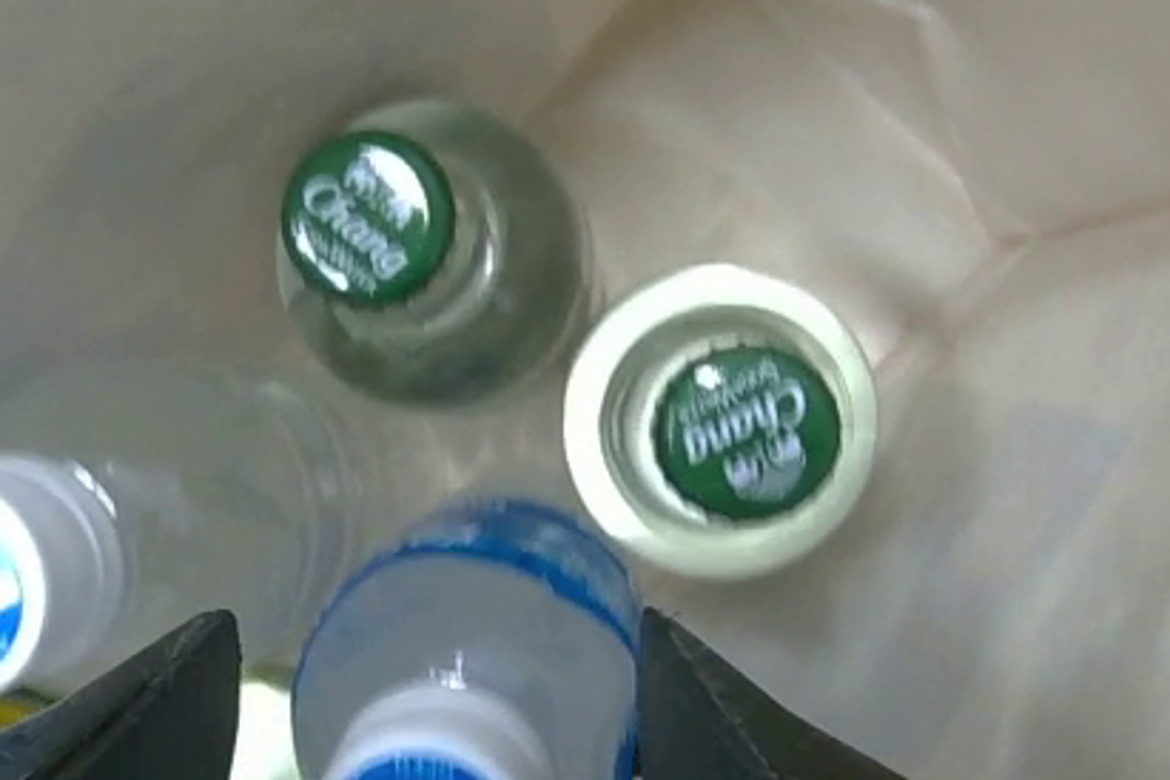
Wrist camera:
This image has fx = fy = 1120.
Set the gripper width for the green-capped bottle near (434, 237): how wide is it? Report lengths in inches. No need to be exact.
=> 2 in.
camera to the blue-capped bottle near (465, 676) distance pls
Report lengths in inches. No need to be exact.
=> 6 in.
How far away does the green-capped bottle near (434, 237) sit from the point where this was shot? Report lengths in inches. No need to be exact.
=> 7 in.
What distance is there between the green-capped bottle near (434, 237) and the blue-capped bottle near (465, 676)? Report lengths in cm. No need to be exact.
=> 7 cm.
